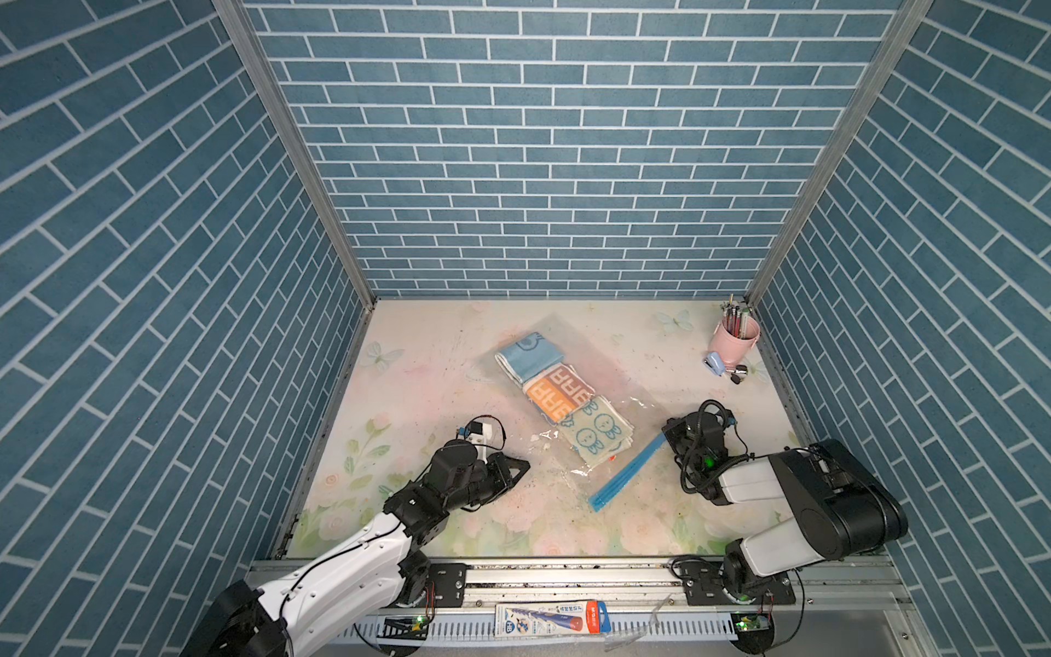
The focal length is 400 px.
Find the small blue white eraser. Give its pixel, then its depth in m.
(713, 361), 1.051 m
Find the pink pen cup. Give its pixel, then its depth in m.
(733, 339), 1.011 m
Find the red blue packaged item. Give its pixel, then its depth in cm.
(569, 617), 71.1 cm
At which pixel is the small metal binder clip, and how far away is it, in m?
(740, 369), 1.061 m
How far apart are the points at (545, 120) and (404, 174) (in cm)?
35.7
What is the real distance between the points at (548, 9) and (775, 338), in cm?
99.8
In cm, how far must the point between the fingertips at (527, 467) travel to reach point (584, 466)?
14.3
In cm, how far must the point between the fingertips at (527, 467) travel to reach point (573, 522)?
15.4
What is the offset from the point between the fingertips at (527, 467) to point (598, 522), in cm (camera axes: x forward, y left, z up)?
1.9, -14.5, -12.0
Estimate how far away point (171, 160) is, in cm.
60.9
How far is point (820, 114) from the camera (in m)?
0.86
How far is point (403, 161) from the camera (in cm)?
94.0
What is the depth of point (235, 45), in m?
0.73
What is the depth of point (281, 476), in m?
0.85
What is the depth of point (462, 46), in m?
0.76
